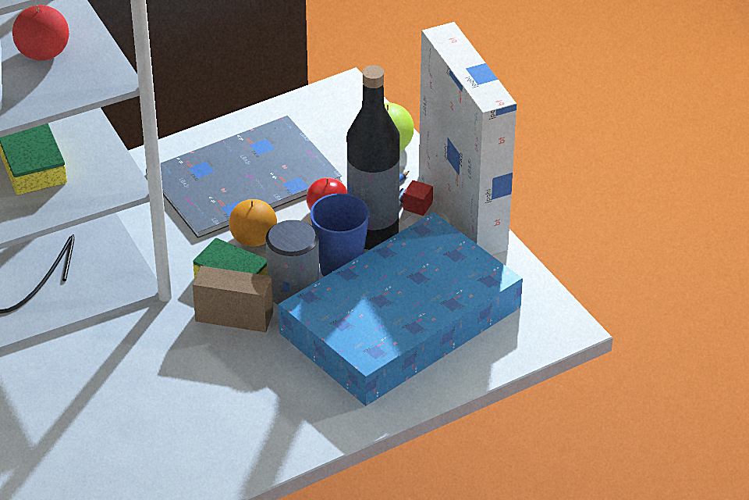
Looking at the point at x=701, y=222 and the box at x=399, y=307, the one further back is the point at x=701, y=222.
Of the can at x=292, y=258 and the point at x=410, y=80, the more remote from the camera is the point at x=410, y=80.
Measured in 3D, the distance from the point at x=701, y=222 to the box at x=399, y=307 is 1.45 metres.
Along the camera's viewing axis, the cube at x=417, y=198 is 3.17 metres out.
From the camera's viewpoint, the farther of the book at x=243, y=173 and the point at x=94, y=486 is the book at x=243, y=173.
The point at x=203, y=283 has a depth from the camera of 2.98 metres.
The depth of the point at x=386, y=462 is 3.81 metres.
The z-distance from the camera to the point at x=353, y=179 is 3.06 metres.
